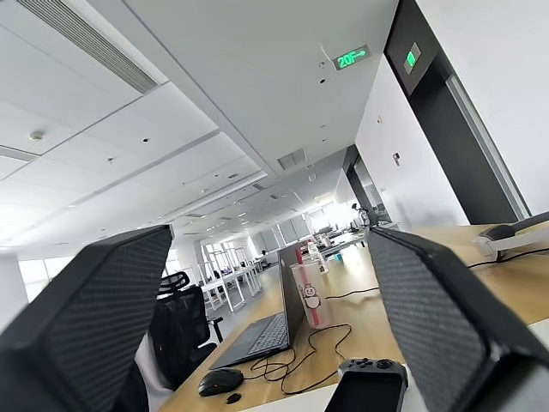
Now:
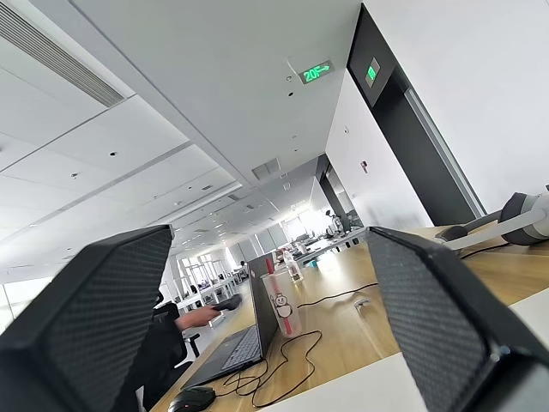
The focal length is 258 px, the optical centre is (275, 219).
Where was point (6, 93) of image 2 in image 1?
[48, 78]
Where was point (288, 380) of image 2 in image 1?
[318, 371]
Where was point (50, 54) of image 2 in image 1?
[89, 40]
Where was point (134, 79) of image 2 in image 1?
[168, 65]
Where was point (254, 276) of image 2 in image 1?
[284, 265]
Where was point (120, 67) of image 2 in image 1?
[155, 53]
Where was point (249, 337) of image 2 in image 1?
[274, 325]
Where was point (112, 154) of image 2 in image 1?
[145, 140]
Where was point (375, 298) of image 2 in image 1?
hidden
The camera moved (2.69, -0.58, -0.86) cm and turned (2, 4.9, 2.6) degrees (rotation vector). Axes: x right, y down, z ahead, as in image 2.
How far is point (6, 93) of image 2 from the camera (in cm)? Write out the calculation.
In image 1: (48, 78)
Lens distortion: too large to triangulate
Estimated depth ≈ 161.4 cm
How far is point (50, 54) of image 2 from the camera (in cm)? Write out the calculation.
In image 1: (89, 40)
Lens distortion: small
With the camera's turn undone = (89, 40) rotated by (-2, -4.9, -2.6) degrees = (50, 51)
Shift in y = 51 - 54 = -3 px, too small to triangulate
Estimated depth ≈ 154.5 cm
